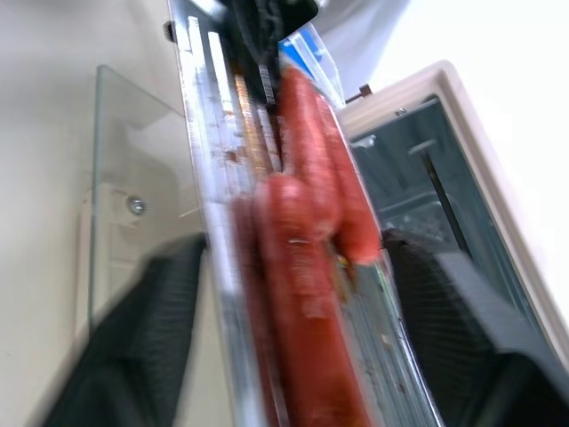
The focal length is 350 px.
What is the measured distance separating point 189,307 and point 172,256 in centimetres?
1.2

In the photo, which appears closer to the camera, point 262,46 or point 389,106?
point 262,46

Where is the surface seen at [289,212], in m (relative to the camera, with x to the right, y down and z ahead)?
(0.003, 0.000, 0.108)

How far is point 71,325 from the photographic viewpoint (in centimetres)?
15.1

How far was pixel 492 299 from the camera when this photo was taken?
0.065 meters

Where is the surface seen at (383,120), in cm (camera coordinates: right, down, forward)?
(7.9, -7.1, 26.7)

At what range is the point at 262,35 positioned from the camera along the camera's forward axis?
0.507ft

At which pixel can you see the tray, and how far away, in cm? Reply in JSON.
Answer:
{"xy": [210, 221], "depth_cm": 9.6}

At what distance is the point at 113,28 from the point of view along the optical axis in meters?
0.271

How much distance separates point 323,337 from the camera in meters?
0.087

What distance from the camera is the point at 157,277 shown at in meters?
0.073

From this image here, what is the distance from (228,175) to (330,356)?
0.063 m

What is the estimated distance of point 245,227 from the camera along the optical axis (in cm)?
10.8

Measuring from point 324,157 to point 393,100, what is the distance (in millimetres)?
159

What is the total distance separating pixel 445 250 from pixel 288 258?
0.041 metres

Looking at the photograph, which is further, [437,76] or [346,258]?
[437,76]

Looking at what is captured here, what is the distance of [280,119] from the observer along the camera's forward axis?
16.0 cm

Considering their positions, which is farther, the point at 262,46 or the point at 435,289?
the point at 262,46
